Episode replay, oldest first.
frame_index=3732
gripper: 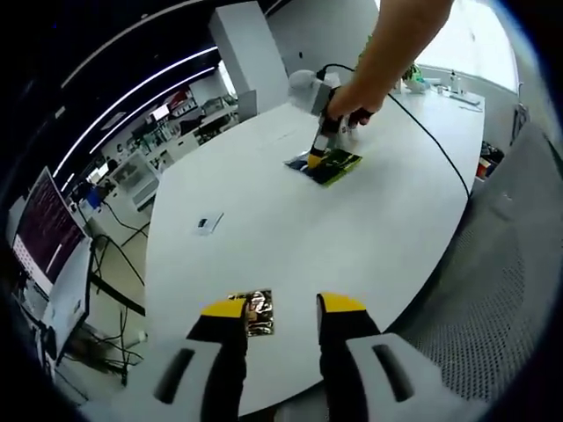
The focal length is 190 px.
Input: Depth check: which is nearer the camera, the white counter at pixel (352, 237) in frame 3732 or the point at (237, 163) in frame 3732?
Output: white counter at pixel (352, 237) in frame 3732
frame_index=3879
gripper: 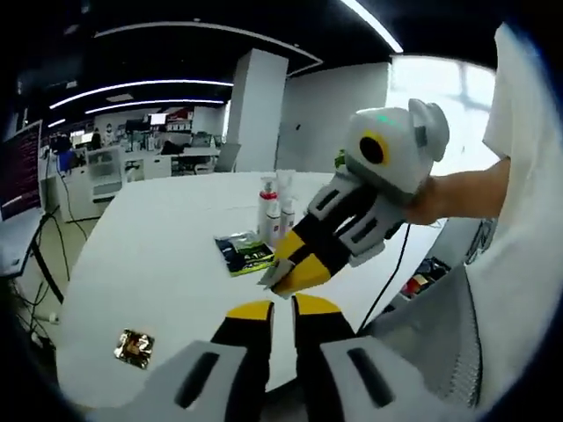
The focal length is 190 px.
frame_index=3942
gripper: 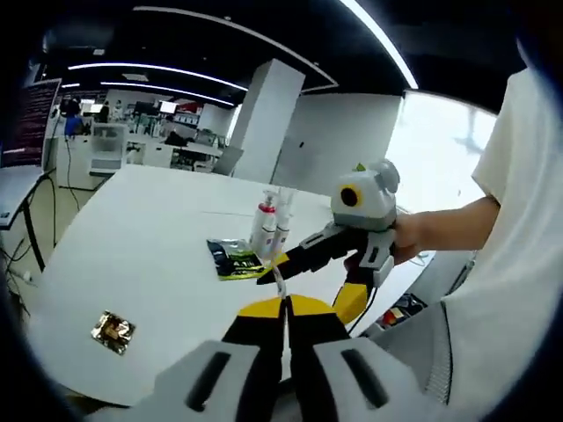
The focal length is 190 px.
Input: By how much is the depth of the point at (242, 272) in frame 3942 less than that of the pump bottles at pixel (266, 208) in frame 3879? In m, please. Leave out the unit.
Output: 0.062
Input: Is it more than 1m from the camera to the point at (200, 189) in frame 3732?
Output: Nope.
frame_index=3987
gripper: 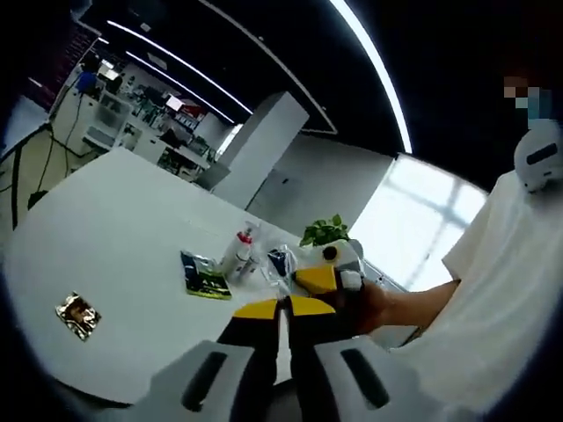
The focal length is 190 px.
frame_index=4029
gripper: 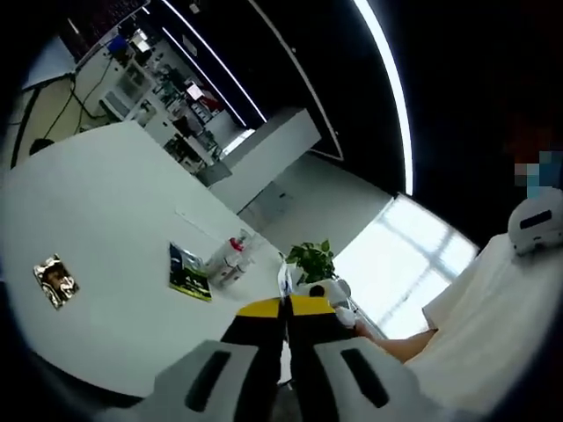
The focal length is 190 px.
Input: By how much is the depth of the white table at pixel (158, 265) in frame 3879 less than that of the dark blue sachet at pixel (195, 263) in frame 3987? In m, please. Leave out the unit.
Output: 0.101
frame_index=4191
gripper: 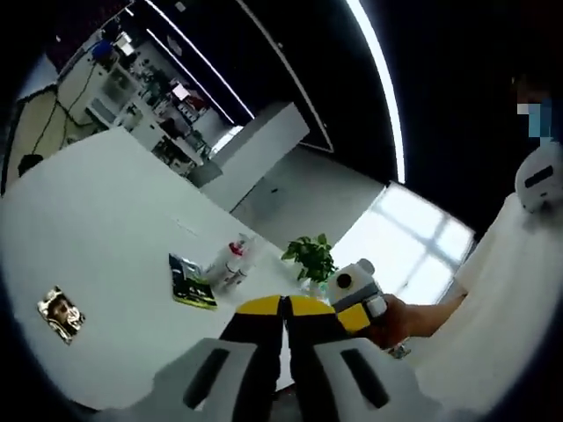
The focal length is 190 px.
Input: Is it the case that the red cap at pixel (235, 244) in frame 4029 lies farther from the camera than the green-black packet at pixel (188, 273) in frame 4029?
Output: Yep.
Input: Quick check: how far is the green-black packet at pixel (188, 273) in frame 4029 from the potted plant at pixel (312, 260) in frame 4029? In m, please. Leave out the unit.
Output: 0.851
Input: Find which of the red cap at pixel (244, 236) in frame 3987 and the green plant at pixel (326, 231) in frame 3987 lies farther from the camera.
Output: green plant
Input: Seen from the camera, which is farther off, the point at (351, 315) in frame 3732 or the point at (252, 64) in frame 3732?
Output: point at (252, 64) in frame 3732
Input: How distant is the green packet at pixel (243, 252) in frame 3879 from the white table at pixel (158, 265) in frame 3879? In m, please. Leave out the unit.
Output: 0.205
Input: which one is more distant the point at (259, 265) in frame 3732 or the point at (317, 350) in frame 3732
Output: point at (259, 265) in frame 3732
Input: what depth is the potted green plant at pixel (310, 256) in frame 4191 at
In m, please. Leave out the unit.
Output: 1.130
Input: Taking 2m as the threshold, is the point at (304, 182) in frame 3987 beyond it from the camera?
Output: Yep.
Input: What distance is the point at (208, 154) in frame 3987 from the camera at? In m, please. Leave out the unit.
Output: 3.885
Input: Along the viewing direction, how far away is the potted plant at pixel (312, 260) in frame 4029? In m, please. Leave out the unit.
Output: 1.118
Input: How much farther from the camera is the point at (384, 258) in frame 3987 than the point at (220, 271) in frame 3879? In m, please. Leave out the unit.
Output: 1.802
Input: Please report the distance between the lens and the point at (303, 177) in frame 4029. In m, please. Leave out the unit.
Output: 3.928
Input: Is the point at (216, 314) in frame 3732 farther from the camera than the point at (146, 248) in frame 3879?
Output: Nope.
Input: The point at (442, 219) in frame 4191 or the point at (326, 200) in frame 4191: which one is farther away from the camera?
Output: point at (326, 200) in frame 4191
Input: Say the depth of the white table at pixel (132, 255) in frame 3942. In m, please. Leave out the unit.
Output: 0.290
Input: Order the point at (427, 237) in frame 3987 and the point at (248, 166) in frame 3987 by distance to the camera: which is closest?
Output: point at (427, 237) in frame 3987
